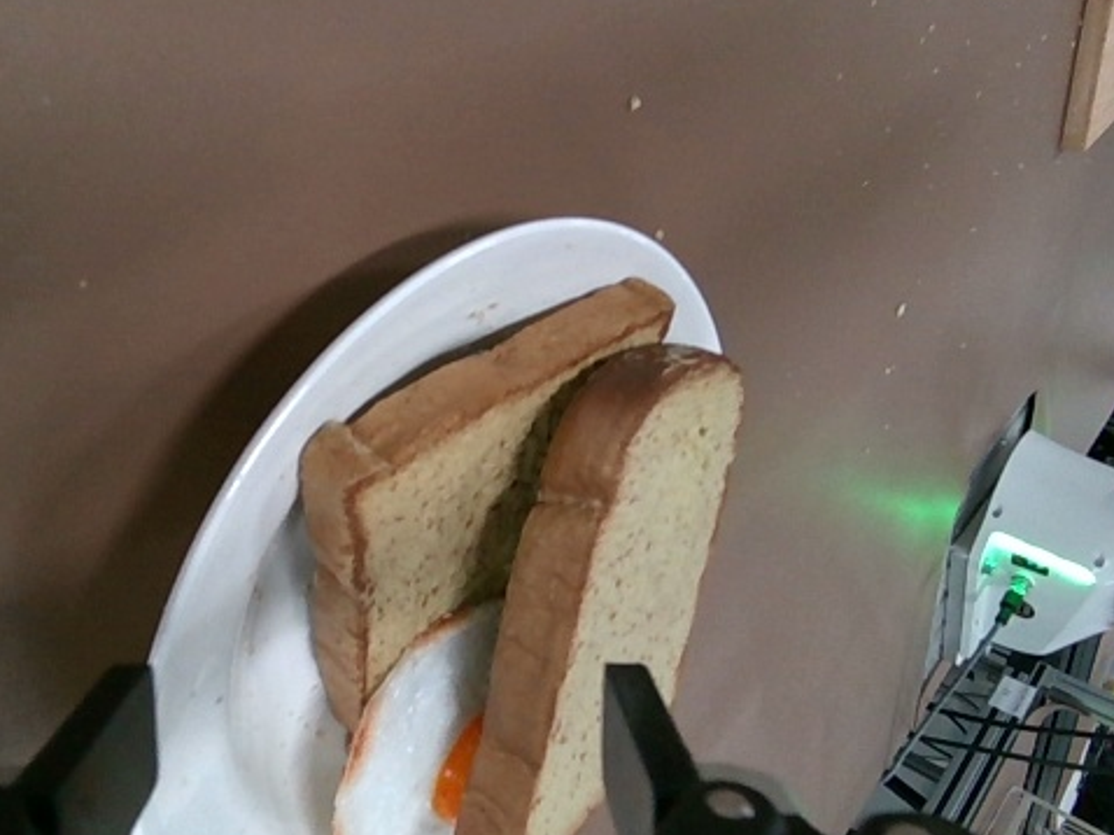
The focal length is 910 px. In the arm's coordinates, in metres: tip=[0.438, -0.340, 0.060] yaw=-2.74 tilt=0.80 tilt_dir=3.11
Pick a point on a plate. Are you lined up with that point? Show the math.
Plate: at (234, 822)
Going straight down, the gripper lands at: (248, 589)
Error right in the image ~ -0.011 m
Error up in the image ~ -0.061 m
Image right, in the arm's axes = (cos(yaw), sin(yaw)) = (cos(-2.74), sin(-2.74)) = (-0.920, -0.391)
Image up, in the arm's axes = (-sin(yaw), cos(yaw)) = (0.391, -0.920)
Move = error right * image right + error up * image up = -0.011 * (-0.920, -0.391) + (-0.061) * (0.391, -0.920) = (-0.014, 0.060) m
Goal = tip + move = (0.438, -0.340) + (-0.014, 0.060) = (0.424, -0.280) m
Length of the move = sqrt((-0.014)**2 + 0.060**2) = 0.062 m
Lined up (within 0.02 m)? 0.062 >= 0.02, so no
